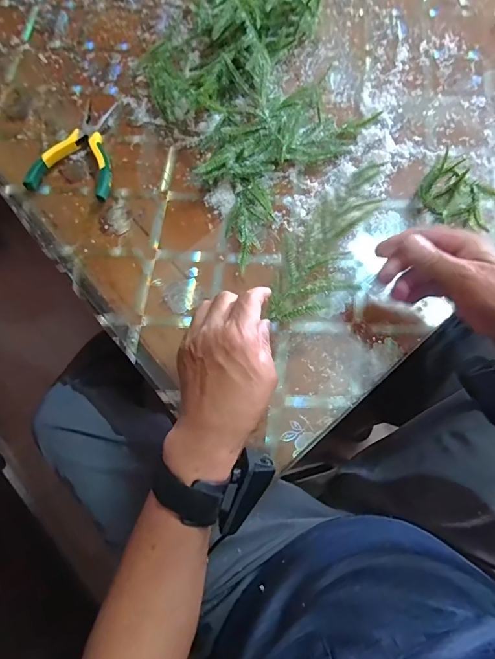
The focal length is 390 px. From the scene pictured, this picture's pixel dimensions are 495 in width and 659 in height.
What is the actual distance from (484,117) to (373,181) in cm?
18.8

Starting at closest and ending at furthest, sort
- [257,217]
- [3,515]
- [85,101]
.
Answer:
[257,217]
[85,101]
[3,515]

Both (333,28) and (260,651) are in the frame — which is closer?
(260,651)

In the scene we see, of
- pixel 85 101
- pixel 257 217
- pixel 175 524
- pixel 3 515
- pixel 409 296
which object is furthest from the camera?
pixel 3 515

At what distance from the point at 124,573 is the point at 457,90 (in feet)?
2.223

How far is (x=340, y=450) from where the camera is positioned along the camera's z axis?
88.9 centimetres

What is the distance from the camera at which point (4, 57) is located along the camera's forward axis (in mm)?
547

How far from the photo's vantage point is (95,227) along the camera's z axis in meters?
0.472

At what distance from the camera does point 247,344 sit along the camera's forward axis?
0.990 feet

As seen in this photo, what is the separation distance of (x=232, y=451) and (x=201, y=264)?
23.6 cm

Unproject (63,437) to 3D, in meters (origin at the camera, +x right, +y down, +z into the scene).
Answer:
(-0.234, 0.138, 0.498)

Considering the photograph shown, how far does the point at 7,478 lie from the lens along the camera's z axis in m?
0.860

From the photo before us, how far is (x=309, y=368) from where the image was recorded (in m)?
0.417

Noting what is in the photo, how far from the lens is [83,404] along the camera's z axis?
52.2cm

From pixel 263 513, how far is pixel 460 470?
24.5 centimetres

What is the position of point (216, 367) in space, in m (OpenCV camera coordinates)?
(-0.023, 0.029, 0.299)

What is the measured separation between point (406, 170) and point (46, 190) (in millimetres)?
450

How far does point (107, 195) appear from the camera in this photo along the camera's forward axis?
47.0cm

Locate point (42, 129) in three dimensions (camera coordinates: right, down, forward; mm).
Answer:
(-269, -262, 514)

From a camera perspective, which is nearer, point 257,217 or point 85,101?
point 257,217

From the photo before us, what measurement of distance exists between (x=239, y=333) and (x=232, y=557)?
31.1cm

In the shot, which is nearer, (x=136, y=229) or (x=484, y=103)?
(x=136, y=229)

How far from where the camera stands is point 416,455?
52.4 centimetres
